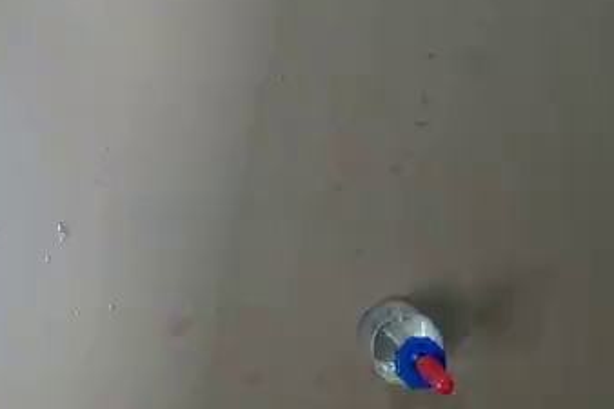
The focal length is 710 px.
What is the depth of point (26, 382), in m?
0.592
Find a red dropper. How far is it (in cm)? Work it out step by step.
Pixel: (431, 369)
Opposite edges: (419, 356), (451, 393)
Apparent size = √((451 − 419)² + (393 − 356)²) = 49 px
Actual size ≈ 3.2 cm
Depth = focal length × actual size ÷ apparent size = 710 × 3.2 ÷ 49 = 46.4 cm
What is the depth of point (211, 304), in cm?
59.1
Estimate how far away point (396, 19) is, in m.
0.575
